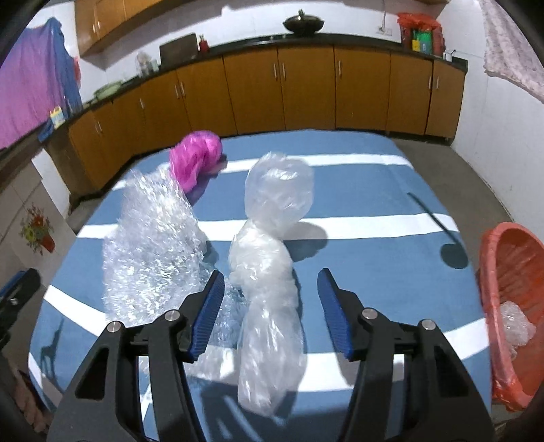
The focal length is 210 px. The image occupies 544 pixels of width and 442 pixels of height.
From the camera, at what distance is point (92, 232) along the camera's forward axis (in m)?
0.251

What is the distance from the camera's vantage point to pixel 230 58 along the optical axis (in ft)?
3.593

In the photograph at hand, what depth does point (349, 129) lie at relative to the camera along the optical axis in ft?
4.706

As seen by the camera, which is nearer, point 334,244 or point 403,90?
point 334,244

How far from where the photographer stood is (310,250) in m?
0.184

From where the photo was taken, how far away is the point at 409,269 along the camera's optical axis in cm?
15.1

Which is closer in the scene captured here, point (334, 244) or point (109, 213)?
point (334, 244)

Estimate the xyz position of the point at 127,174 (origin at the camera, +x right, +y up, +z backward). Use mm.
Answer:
(-322, 104, -377)

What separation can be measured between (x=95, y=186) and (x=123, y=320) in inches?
74.01

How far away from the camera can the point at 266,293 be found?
0.112 meters

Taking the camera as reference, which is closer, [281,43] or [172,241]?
[172,241]

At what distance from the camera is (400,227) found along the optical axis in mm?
185

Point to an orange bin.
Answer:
(510, 272)

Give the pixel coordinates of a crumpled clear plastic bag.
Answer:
(272,272)

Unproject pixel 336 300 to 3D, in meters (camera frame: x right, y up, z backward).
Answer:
(0.027, -0.034, -0.082)

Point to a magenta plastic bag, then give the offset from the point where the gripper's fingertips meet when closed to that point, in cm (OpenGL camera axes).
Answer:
(199, 156), offset (-10.4, 12.8, -14.4)

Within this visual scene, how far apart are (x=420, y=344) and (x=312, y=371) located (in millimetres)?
87

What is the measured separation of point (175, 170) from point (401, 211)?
0.908 feet

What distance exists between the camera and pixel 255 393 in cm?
7.2

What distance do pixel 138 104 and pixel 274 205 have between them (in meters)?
1.904
